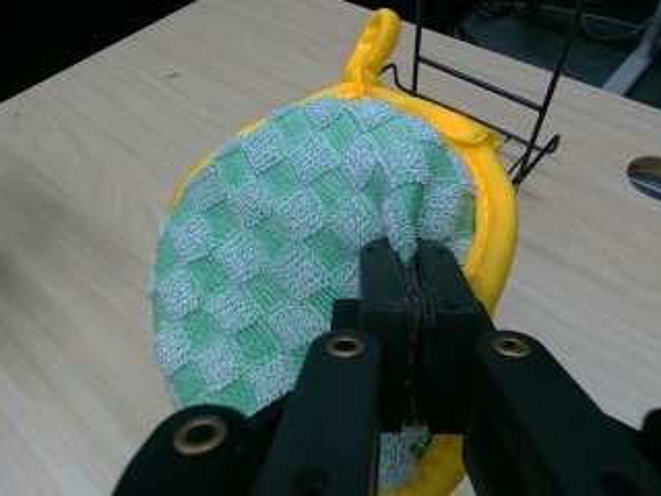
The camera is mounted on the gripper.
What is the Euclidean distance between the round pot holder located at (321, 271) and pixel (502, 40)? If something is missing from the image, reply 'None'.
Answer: Straight line: 1.744 m.
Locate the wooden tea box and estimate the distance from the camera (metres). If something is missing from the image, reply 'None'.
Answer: None
